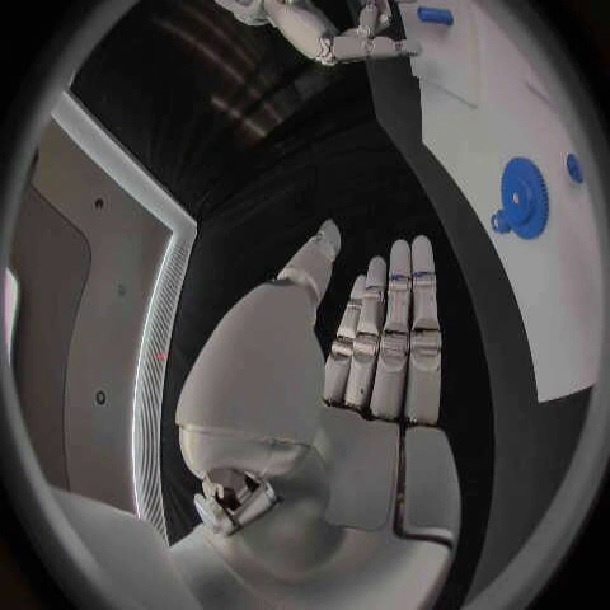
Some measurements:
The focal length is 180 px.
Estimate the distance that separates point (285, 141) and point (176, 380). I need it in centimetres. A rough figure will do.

157

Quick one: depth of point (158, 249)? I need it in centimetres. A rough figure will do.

109

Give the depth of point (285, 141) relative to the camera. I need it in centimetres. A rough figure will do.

102

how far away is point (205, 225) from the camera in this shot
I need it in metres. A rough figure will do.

1.38

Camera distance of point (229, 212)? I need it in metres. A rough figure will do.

1.23

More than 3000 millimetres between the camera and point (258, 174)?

No.

